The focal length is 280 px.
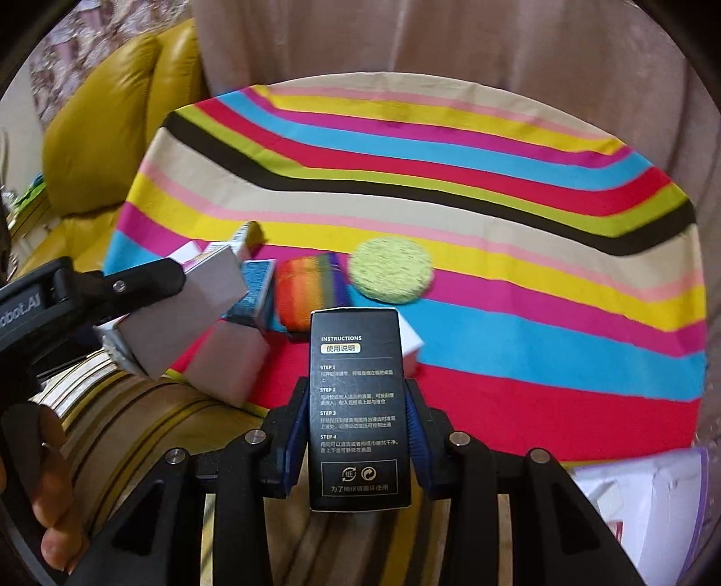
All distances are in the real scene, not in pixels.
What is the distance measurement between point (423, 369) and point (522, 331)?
101mm

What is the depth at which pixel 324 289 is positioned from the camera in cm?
21.3

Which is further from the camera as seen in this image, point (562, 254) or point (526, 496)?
point (562, 254)

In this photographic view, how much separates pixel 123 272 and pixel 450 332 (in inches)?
8.81

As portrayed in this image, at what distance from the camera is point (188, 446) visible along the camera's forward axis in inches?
4.92

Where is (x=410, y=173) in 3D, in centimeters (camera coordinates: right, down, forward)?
(8.7, -22.1, 40.2)

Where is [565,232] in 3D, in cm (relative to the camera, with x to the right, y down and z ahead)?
(30.7, -11.5, 31.0)

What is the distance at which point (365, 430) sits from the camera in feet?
0.302

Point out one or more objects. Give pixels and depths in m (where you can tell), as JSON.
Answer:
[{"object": "rainbow-striped roll", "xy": [308, 289], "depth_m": 0.212}, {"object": "yellow leather sofa", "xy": [117, 135]}, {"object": "blue patterned box", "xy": [257, 289], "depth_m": 0.223}]

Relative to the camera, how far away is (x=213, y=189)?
350mm

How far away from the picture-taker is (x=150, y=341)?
0.337ft

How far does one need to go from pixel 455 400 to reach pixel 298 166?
0.426 m

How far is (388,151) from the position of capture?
17.54 inches

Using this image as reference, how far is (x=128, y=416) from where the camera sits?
0.129m

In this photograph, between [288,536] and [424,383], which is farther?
[424,383]

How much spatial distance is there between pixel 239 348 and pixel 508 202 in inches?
15.78

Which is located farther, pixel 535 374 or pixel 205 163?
pixel 205 163

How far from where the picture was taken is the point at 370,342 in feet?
0.355
